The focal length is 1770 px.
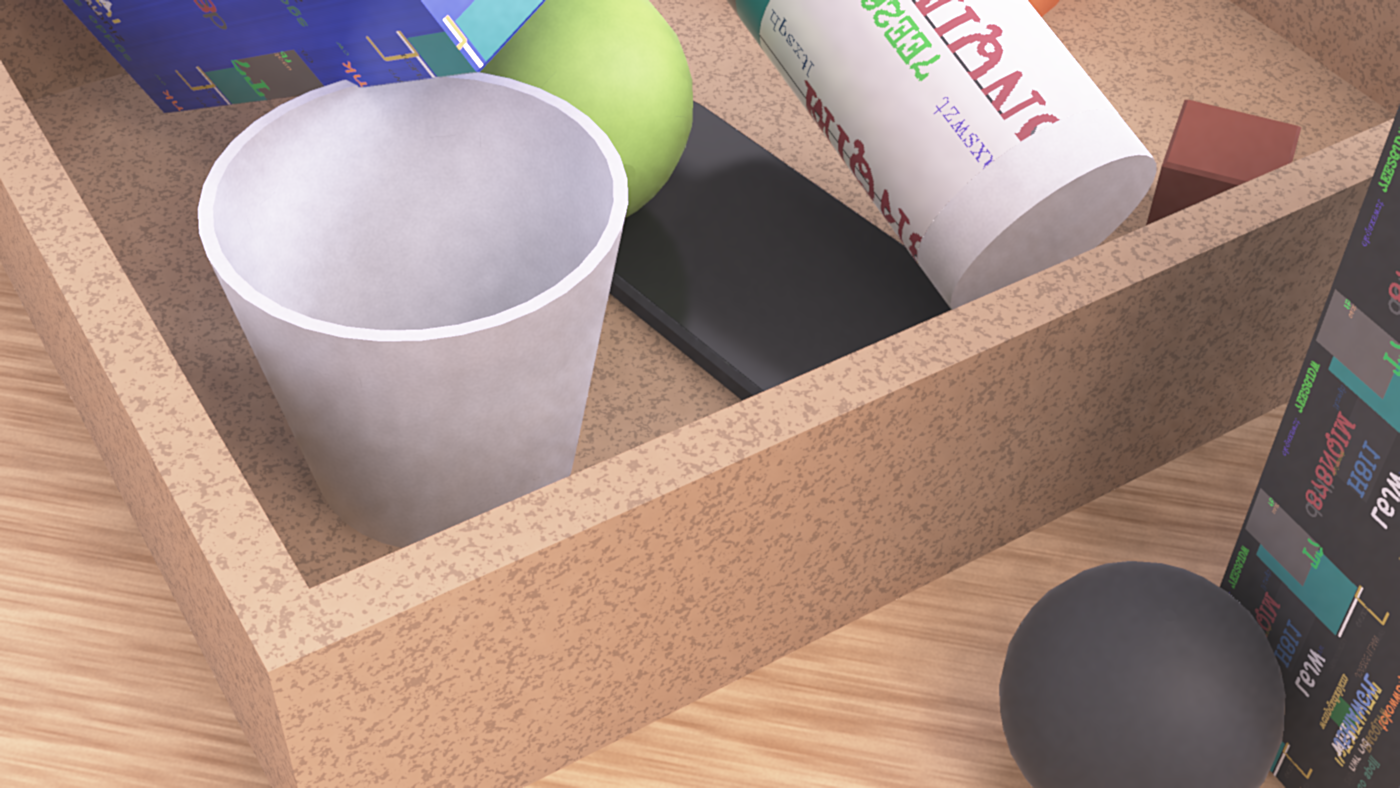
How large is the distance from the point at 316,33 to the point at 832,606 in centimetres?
17.4

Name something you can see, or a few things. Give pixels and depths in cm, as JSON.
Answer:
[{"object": "cup", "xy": [422, 254], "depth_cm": 44.0}]

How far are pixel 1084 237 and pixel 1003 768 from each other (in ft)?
0.48

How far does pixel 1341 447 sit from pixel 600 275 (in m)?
0.15

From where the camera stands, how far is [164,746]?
0.38 m

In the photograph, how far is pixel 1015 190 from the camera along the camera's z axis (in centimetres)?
42.1

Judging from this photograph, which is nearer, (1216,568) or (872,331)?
(1216,568)

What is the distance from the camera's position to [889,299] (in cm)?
47.2

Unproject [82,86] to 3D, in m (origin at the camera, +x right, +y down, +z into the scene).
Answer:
(-0.189, -0.094, 0.543)

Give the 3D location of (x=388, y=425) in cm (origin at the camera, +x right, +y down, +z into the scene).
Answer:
(-6.6, 0.7, 37.6)

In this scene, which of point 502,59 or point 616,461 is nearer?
point 616,461

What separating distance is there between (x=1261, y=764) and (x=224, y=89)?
0.30m

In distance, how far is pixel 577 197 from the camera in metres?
0.41

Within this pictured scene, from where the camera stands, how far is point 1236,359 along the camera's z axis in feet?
1.42

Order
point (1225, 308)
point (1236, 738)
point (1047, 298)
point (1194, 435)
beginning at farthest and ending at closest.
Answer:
1. point (1194, 435)
2. point (1225, 308)
3. point (1047, 298)
4. point (1236, 738)

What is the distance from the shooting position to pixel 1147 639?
0.34 metres

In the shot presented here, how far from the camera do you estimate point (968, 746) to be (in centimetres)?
38.8

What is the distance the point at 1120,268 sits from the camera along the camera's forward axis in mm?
386
